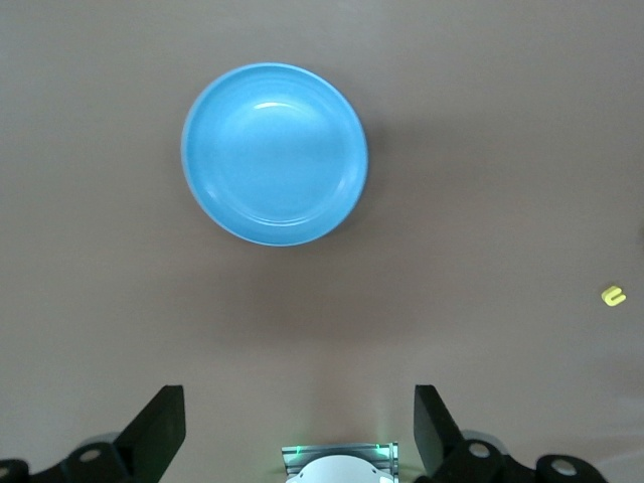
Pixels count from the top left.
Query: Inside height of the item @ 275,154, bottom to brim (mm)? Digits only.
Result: 22
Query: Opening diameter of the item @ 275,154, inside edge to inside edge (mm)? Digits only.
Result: 189
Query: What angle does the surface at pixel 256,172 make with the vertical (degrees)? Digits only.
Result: 88
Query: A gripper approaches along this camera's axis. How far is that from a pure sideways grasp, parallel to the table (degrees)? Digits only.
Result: 66
